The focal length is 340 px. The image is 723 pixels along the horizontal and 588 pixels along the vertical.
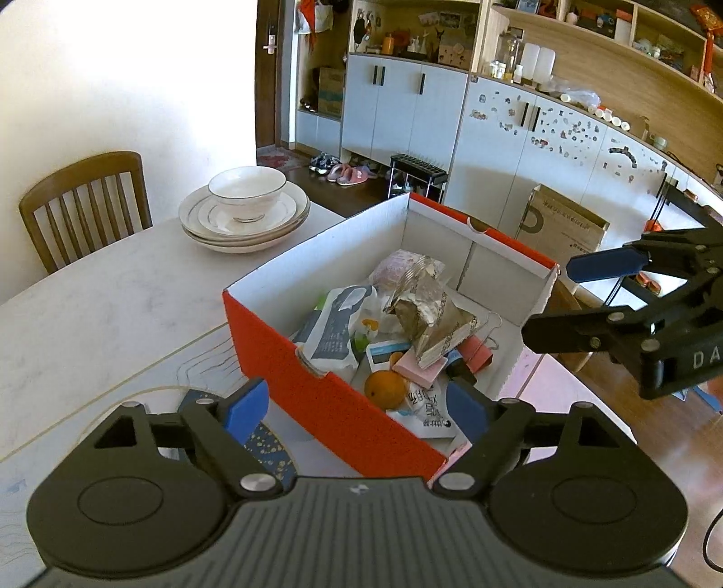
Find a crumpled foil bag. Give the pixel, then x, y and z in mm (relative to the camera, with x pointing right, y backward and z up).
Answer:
(425, 312), at (65, -325, -12)

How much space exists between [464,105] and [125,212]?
182.4cm

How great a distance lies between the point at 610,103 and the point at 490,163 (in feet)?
2.860

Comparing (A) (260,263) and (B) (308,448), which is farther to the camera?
(A) (260,263)

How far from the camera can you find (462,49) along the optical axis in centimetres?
161.0

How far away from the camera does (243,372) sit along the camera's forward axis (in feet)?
1.064

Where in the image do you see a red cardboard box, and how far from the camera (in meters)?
[316,394], 0.233 meters

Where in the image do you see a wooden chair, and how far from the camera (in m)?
(86, 199), 0.801 m

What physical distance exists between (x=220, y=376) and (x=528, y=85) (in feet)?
7.063

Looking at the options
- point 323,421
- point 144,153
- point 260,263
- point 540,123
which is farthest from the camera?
point 540,123

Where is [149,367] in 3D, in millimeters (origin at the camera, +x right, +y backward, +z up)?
(-229, -315, -74)

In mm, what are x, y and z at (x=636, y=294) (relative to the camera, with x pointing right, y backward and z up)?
(1425, -1300, 31)

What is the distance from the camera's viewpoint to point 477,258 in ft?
1.326

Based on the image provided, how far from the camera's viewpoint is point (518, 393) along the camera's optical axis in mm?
337

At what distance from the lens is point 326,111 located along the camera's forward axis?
2513mm

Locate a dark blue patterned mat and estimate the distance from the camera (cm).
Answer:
(271, 448), 27.4 cm

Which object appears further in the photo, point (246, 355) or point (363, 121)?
point (363, 121)

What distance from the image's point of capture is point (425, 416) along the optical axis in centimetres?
29.1

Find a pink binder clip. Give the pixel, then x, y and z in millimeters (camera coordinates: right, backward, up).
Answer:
[479,353], at (131, -346, -57)

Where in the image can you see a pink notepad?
(418, 369)

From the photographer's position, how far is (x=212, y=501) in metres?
0.050

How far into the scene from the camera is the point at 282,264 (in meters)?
0.303
